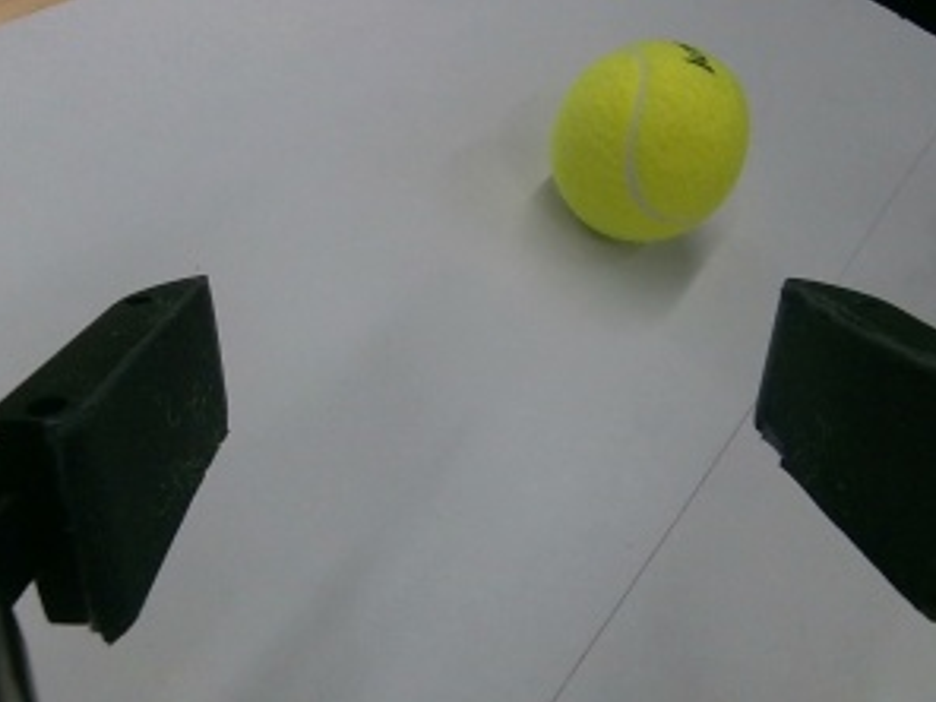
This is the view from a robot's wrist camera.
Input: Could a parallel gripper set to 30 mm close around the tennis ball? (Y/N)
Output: N
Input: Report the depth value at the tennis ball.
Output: 210 mm, roughly.
